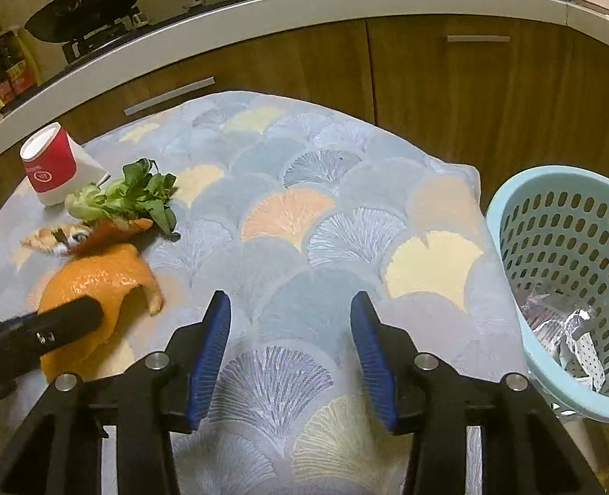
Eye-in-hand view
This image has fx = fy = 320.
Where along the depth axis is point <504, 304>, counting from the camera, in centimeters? ~13.3 cm
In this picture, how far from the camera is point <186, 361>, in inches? ~3.2 in
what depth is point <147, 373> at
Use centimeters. ~7.2 cm
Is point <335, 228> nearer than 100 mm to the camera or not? nope
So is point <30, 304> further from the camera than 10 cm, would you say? yep
